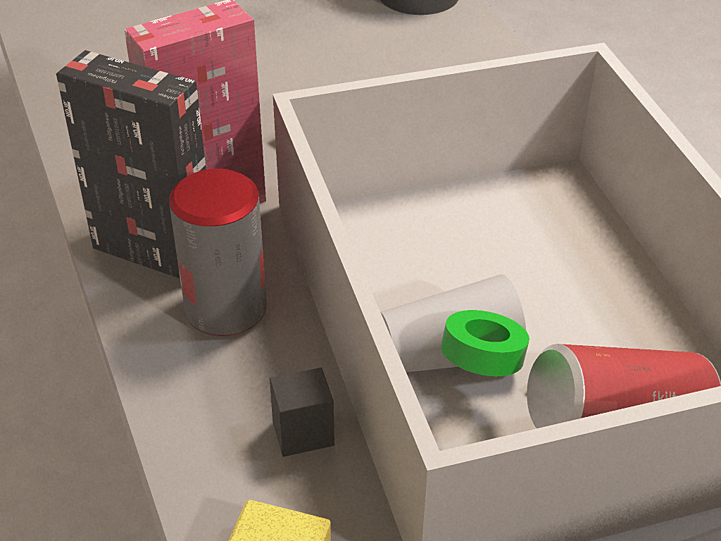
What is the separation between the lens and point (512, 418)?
81.4cm

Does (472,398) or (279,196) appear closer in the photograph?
(472,398)

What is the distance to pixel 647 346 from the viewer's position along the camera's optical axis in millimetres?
868

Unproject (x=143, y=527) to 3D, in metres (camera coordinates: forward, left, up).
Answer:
(1.495, 0.293, -0.348)

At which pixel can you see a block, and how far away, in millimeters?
[302, 411], 762 millimeters

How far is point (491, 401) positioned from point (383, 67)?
0.47 m

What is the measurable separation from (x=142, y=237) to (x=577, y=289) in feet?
1.19

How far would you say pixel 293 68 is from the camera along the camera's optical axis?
45.89 inches

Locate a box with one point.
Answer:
[131,152]

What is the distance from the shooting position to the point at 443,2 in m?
1.24

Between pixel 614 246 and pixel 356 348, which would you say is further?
pixel 614 246

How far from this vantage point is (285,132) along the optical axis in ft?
2.92

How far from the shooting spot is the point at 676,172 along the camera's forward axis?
0.88 metres

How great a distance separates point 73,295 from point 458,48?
2.956 feet

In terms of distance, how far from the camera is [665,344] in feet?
2.85

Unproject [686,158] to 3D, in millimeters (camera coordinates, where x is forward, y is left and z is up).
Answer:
(855, -252, 86)

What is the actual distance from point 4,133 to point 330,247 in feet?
5.06

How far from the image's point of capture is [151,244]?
35.94 inches

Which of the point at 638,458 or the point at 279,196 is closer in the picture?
the point at 638,458
